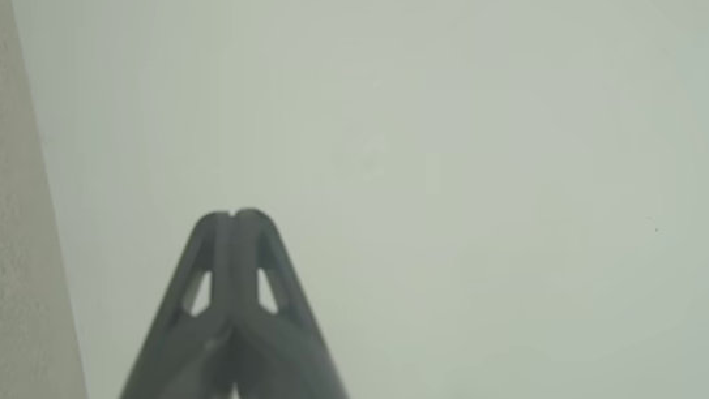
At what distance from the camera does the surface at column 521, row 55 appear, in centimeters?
59.1cm.

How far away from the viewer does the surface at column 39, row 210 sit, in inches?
14.3in.

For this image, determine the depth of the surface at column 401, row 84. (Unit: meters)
0.595m.

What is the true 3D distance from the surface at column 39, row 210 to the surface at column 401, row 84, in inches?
13.7in.

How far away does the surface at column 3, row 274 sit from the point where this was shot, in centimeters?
31.2cm.

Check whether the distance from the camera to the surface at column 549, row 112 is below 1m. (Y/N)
Y.

